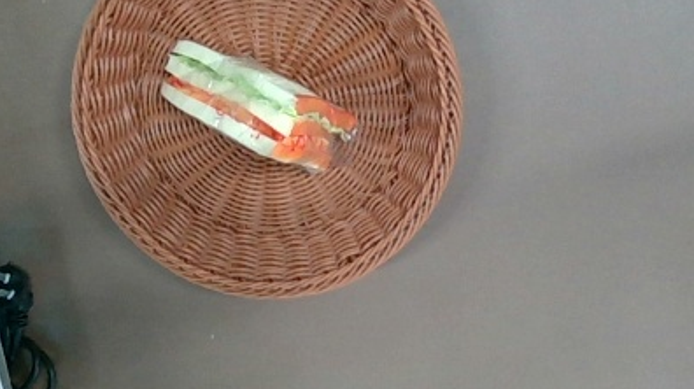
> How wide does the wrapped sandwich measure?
~5.2 centimeters
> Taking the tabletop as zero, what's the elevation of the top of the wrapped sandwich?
~12.9 centimeters
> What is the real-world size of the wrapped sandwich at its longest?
~14.4 centimeters
